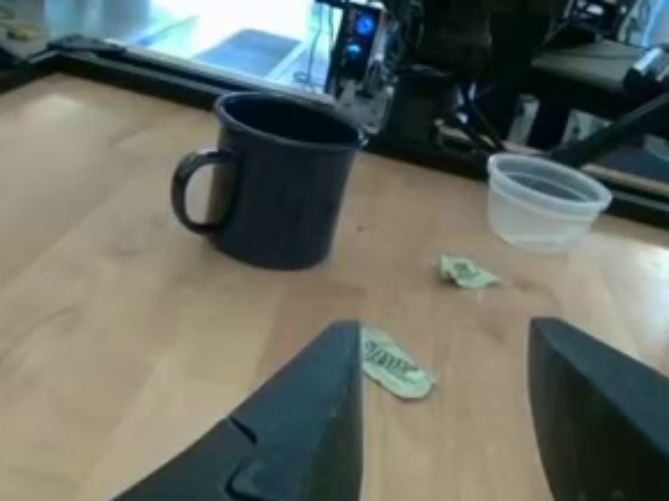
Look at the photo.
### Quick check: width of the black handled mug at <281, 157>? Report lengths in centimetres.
10.1 centimetres

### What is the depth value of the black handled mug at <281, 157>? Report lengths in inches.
18.1 inches

